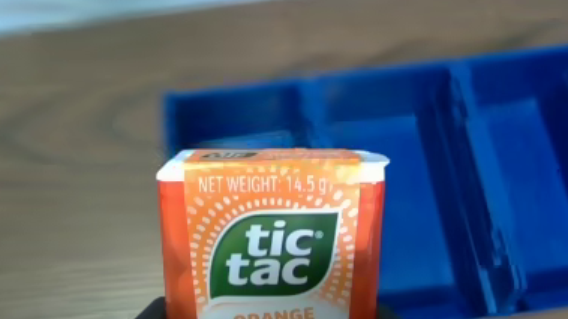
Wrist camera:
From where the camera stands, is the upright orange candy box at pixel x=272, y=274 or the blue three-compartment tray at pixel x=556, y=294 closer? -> The closer one is the upright orange candy box.
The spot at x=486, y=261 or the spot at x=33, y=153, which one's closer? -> The spot at x=486, y=261 is closer.
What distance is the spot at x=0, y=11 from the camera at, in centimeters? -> About 37.0 cm.
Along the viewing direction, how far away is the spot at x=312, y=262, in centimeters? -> It's roughly 7.8 cm from the lens.
